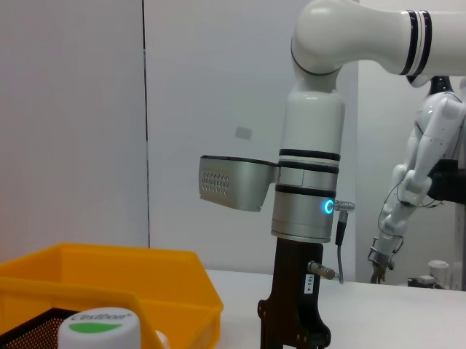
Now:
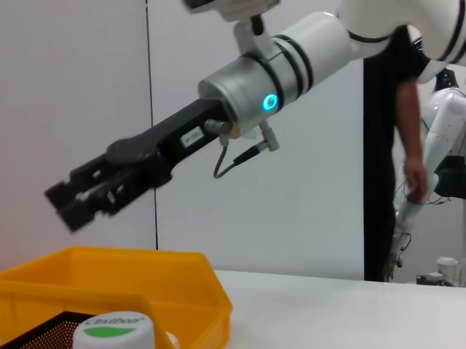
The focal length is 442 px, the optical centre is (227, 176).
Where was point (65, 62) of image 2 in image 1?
[60, 58]
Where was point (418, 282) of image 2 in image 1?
[409, 284]
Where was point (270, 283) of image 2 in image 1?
[262, 283]
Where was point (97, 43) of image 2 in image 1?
[92, 39]
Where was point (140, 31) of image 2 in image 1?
[136, 28]
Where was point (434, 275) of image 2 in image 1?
[425, 278]
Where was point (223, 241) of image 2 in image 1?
[215, 240]
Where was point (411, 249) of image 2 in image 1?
[404, 251]
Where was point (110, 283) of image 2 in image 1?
[100, 281]
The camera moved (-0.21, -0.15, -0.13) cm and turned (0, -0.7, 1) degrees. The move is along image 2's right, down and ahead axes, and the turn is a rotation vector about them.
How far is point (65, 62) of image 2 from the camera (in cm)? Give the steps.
Match in image 1: (60, 58)
Lens distortion: small
With the camera's turn undone = (60, 58) rotated by (0, 0.7, -1) degrees = (64, 61)
Parallax in x = 64 - 65 = -1 px, too small to triangulate
Estimated depth ≈ 64.9 cm
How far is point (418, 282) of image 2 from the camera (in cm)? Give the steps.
Match in image 1: (409, 284)
Lens distortion: small
With the camera's turn undone = (409, 284) rotated by (0, 0.7, -1) degrees = (417, 281)
Parallax in x = 417 - 418 = -1 px, too small to triangulate
Estimated depth ≈ 218.1 cm
